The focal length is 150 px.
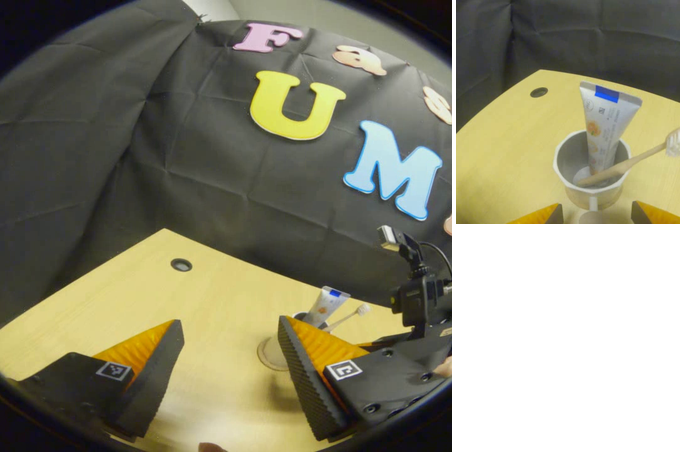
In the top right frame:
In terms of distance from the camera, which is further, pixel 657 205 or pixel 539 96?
pixel 539 96

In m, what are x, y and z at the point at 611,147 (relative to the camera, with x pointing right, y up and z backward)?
(0.039, -0.036, -0.127)

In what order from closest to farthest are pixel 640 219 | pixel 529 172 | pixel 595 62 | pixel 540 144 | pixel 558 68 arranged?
1. pixel 640 219
2. pixel 529 172
3. pixel 540 144
4. pixel 595 62
5. pixel 558 68

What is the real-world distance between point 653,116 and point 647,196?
207 mm

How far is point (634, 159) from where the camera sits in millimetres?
106

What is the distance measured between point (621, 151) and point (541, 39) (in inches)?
28.40

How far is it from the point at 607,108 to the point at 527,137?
0.242 m

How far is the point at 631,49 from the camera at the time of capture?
45.6cm

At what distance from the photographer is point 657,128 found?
0.271 meters

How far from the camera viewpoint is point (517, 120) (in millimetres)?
354

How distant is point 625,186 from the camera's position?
7.58 inches

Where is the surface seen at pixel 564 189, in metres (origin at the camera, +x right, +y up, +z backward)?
(-0.010, -0.137, -0.207)

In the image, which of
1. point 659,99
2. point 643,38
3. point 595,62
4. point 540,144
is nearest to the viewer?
point 540,144

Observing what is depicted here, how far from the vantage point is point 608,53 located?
52.3 centimetres

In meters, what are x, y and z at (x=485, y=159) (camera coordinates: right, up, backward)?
(-0.187, -0.105, -0.276)

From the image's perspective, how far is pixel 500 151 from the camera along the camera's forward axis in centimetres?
28.8

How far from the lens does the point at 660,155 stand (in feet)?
0.732

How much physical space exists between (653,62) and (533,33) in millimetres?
595

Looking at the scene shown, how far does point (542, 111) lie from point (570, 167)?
0.208m

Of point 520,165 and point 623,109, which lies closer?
point 623,109

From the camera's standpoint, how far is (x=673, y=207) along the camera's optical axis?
141 mm

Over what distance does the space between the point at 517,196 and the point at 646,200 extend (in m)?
0.215

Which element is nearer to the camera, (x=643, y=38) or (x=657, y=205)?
(x=657, y=205)
